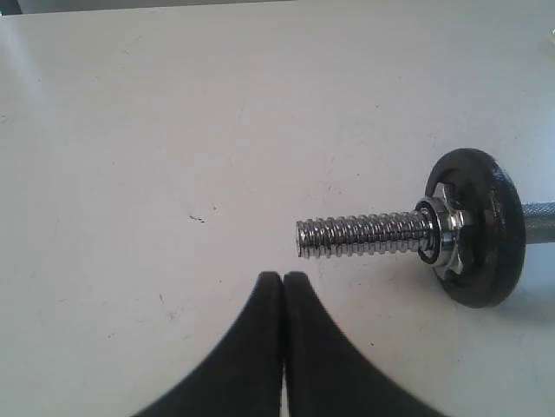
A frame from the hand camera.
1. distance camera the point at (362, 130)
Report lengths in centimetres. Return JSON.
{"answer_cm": 40.7}
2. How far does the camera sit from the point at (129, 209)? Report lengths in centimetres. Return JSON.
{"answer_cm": 33.3}
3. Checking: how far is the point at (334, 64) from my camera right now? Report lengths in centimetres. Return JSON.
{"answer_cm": 50.6}
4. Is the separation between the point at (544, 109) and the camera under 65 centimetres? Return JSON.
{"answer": true}
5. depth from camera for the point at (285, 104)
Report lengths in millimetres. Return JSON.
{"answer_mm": 443}
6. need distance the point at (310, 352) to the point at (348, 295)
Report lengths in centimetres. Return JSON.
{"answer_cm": 20.4}
